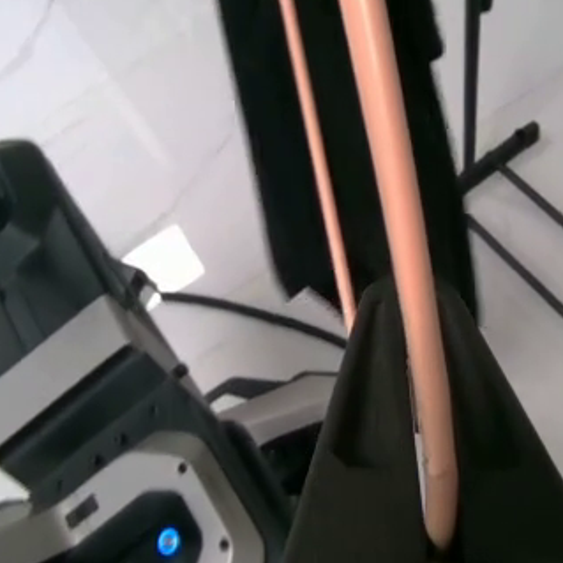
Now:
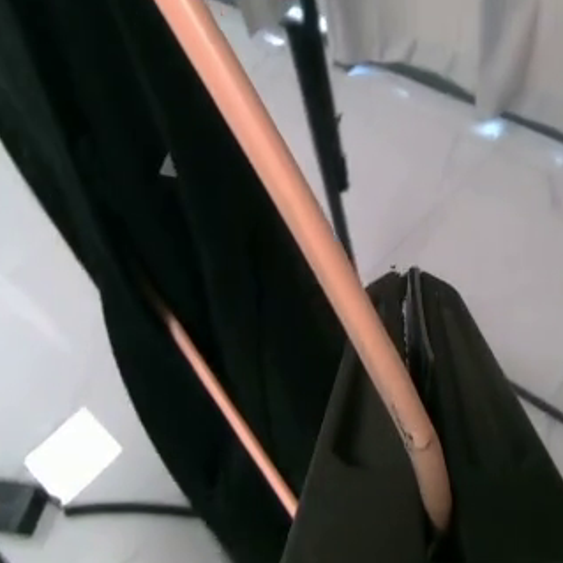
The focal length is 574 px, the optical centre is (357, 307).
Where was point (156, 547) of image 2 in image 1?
[241, 341]
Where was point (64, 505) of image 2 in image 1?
[160, 291]
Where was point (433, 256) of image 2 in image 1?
[557, 115]
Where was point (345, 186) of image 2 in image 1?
[487, 7]
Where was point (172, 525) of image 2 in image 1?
[257, 325]
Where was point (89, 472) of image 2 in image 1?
[185, 265]
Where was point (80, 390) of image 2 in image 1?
[184, 190]
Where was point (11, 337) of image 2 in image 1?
[126, 129]
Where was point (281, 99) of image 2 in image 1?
out of view
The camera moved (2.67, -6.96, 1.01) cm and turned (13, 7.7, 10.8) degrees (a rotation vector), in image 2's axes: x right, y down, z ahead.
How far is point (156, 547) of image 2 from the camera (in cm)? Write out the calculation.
Same point in image 1: (241, 341)
Lens distortion: small
Corrected for the turn = (241, 341) rotated by (-13, -7.7, -10.8) degrees = (173, 510)
Shift in y = 510 - 547 = -37 px
Pixels from centre = 510 - 307 = 203 px
Depth = (focal length × move down - pixels from centre × move ahead) / shift = (574 × (-6.96) - 203 × 1.01) / (-37) = (-3995.04 - 205.03) / (-37) = -4200.07 / (-37) = 113.5 cm
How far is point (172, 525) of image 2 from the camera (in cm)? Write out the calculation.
Same point in image 1: (257, 325)
Lens distortion: small
Corrected for the turn = (257, 325) rotated by (-13, -7.7, -10.8) degrees = (188, 489)
Shift in y = 489 - 525 = -36 px
Pixels from centre = 489 - 307 = 182 px
Depth = (focal length × move down - pixels from centre × move ahead) / shift = (574 × (-6.96) - 182 × 1.01) / (-36) = (-3995.04 - 183.82) / (-36) = -4178.86 / (-36) = 116.1 cm
